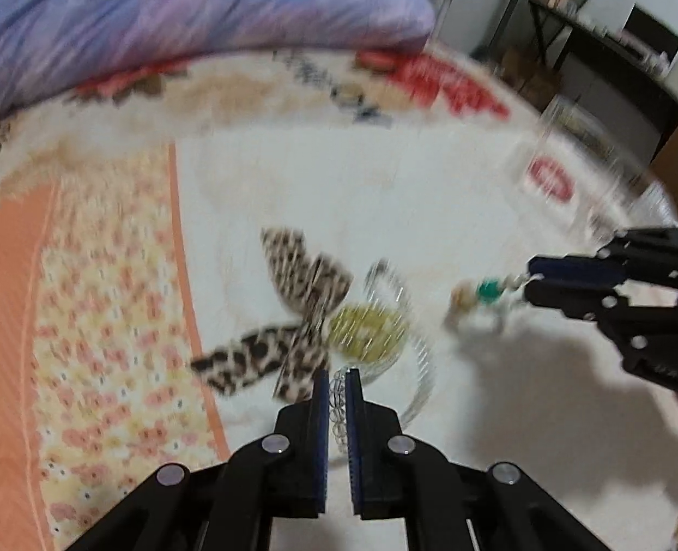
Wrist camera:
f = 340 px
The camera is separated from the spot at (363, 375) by 0.179 m.
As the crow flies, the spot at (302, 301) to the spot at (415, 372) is 0.078 m.
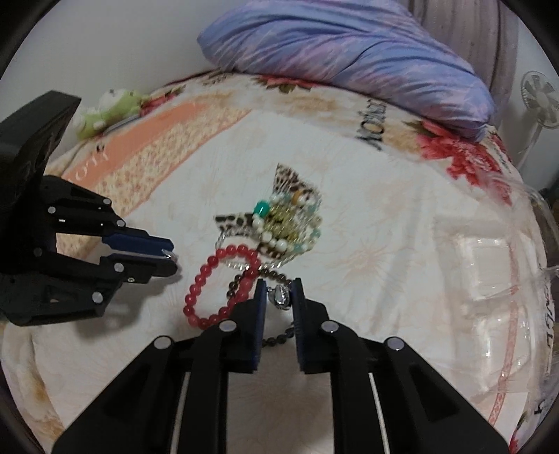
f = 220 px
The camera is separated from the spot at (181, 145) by 0.281 m.
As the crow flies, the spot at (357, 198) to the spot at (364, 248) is 0.061 m.
